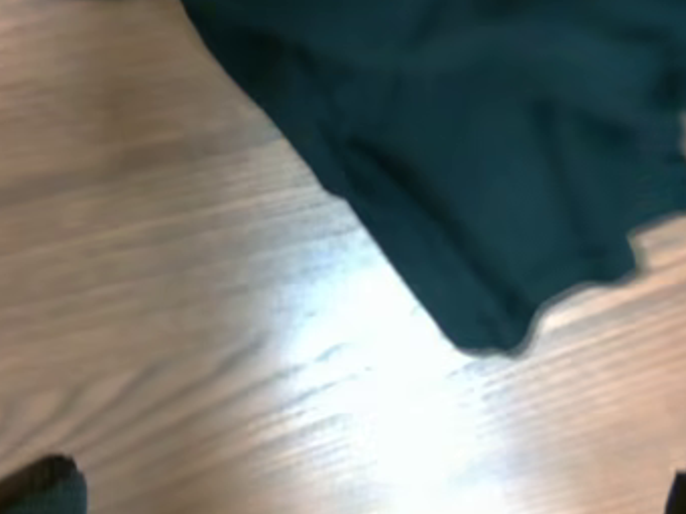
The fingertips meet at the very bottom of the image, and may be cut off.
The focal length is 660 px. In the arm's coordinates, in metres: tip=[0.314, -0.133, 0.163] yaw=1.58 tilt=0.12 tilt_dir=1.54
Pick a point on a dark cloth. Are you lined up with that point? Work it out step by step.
Dark cloth: pixel (479, 45)
Going straight down, the gripper lands at: (322, 150)
Gap right in the image ≈ 0.056 m
Gap up in the image ≈ 0.038 m
Image right, in the arm's axes = (cos(yaw), sin(yaw)) = (cos(1.58), sin(1.58)) = (-0.009, 1.000)
Image up, in the arm's axes = (-sin(yaw), cos(yaw)) = (-1.000, -0.009)
Move = gap right × image right + gap up × image up = 0.056 × (-0.009, 1.000) + 0.038 × (-1.000, -0.009) = (-0.039, 0.056) m
Goal = tip + move = (0.314, -0.133) + (-0.039, 0.056) = (0.275, -0.077) m
Length of the move = √((-0.039)² + 0.056²) = 0.068 m
Lined up (within 0.02 m)? 0.068 ≥ 0.02, so no
